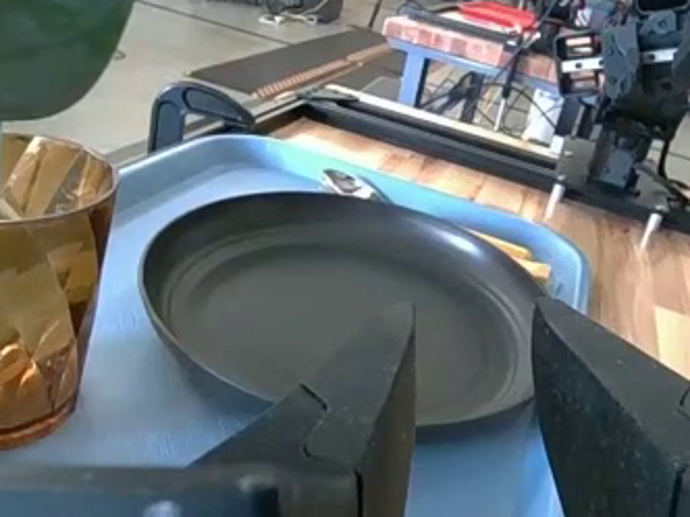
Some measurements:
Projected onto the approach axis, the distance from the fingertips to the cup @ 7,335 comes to 127mm.
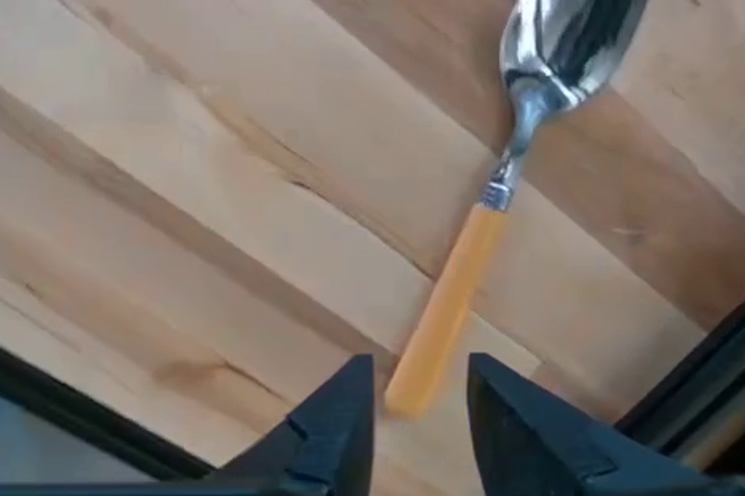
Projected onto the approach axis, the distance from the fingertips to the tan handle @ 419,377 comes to 95mm.
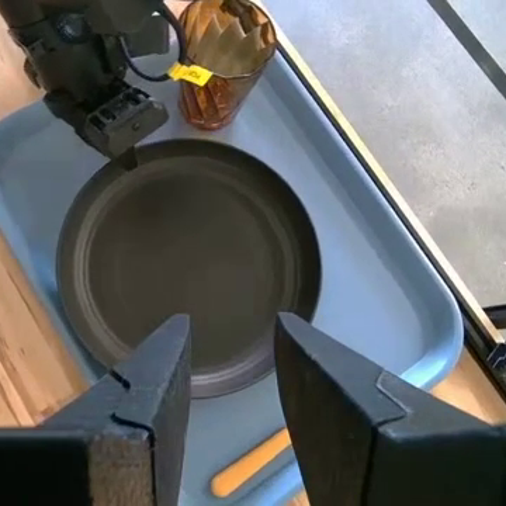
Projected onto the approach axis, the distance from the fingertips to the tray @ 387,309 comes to 332mm.
